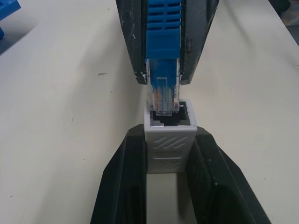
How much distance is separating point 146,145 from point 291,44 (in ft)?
0.611

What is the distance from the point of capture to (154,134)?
0.071 metres

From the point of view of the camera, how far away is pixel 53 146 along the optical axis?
10.6cm

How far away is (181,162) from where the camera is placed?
8.4 centimetres

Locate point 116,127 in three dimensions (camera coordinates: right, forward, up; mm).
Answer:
(-20, 114, -9)

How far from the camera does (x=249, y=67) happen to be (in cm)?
15.1

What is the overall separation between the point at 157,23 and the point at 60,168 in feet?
0.285

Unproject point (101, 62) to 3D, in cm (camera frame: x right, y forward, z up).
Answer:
(-4.1, 15.7, 4.3)

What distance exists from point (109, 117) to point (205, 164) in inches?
2.89

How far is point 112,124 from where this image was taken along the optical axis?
115 mm

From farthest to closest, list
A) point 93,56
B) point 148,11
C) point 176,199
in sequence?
point 93,56 → point 176,199 → point 148,11

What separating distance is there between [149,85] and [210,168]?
37 mm

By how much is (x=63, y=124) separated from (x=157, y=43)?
3.30 inches

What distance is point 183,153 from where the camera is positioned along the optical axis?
0.261ft

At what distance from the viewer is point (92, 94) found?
0.133 meters

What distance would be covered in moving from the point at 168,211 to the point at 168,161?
0.88 inches

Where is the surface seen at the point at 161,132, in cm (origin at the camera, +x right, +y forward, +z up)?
(0.5, 7.1, -0.8)

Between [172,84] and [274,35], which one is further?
[274,35]

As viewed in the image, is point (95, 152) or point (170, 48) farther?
point (95, 152)

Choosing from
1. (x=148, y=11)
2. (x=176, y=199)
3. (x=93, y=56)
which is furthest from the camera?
(x=93, y=56)

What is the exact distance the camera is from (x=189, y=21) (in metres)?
0.063

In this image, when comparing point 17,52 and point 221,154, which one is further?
point 17,52

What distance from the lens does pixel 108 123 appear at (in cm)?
11.6
